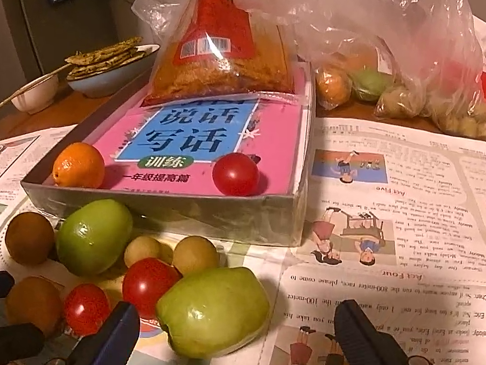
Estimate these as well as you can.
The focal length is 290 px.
<question>Rebuilding this photo as paper cutout layers, should the orange near column 78, row 167 be placed in front of the green apple near column 216, row 310? Format: JSON</question>
<answer>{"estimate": "no"}</answer>
<question>If you stuck a marker halfway between the green apple near column 216, row 310 and the red tomato near column 86, row 305, which side of the marker would the red tomato near column 86, row 305 be on, right or left? Format: JSON</question>
<answer>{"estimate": "left"}</answer>
<question>Would a robot be mistaken if it reported that the orange near column 78, row 167 appears right of the green apple near column 216, row 310 in the camera image? Format: JSON</question>
<answer>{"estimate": "yes"}</answer>
<question>If the image were rotated 180 degrees, which side would the orange near column 78, row 167 be on, left or right? Format: JSON</question>
<answer>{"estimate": "right"}</answer>
<question>Suppose the gripper picks items starting from the bottom of the frame and working up. Which of the green apple near column 216, row 310 or the orange near column 78, row 167 does it pick second? Format: JSON</question>
<answer>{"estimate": "the orange"}</answer>
<question>Moving the green apple near column 216, row 310 and the orange near column 78, row 167 only sideways so that one eclipses the other as seen from the camera, which does the eclipsing, the orange near column 78, row 167 or the green apple near column 216, row 310? Format: JSON</question>
<answer>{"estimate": "the green apple"}</answer>
